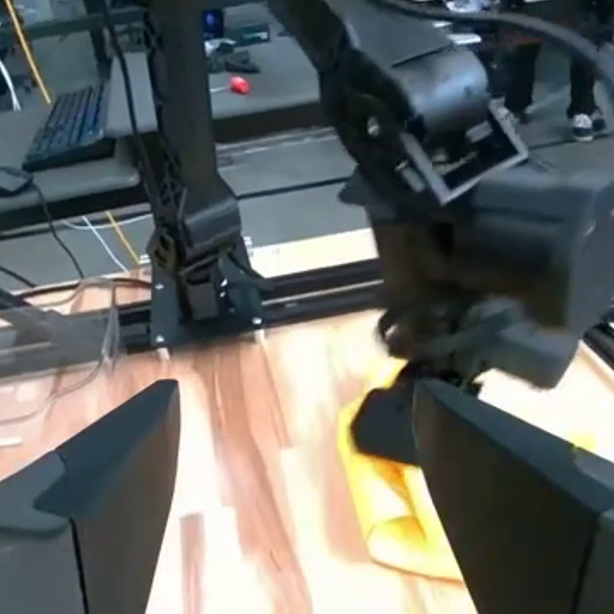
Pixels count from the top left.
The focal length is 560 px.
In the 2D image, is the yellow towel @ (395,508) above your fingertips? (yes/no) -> No.
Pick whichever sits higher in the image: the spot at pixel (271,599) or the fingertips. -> The fingertips.
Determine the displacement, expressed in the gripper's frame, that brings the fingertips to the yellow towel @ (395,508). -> Right by 8.8 centimetres, then down by 20.2 centimetres, then forward by 20.5 centimetres.
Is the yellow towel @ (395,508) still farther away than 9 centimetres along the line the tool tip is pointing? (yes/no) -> Yes.
